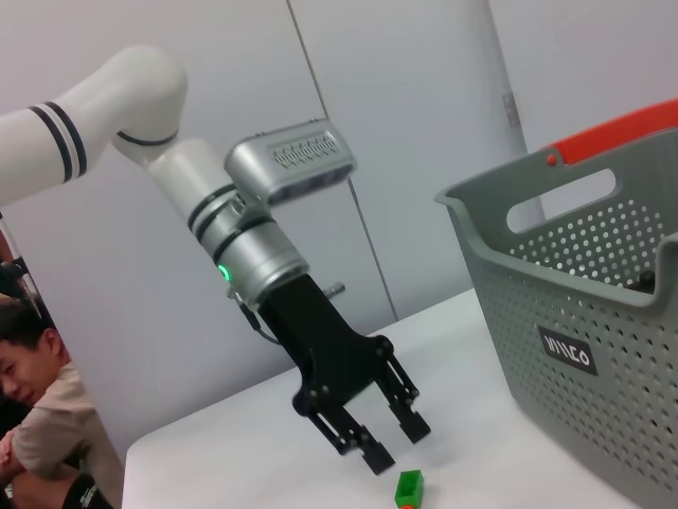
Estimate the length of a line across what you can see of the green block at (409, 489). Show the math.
Actual size ≈ 2.0 cm
Edge pixels: (396, 489), (423, 489)
Apparent size = 423 - 396 = 27 px
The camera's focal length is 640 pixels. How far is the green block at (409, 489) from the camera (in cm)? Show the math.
Distance from the camera = focal length × actual size / apparent size = 640 × 2.0 / 27 = 47.4 cm
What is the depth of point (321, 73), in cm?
81.8
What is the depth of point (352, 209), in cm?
85.8
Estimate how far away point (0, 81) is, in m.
0.723
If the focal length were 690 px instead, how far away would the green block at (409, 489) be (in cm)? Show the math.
Distance from the camera = focal length × actual size / apparent size = 690 × 2.0 / 27 = 51.1 cm
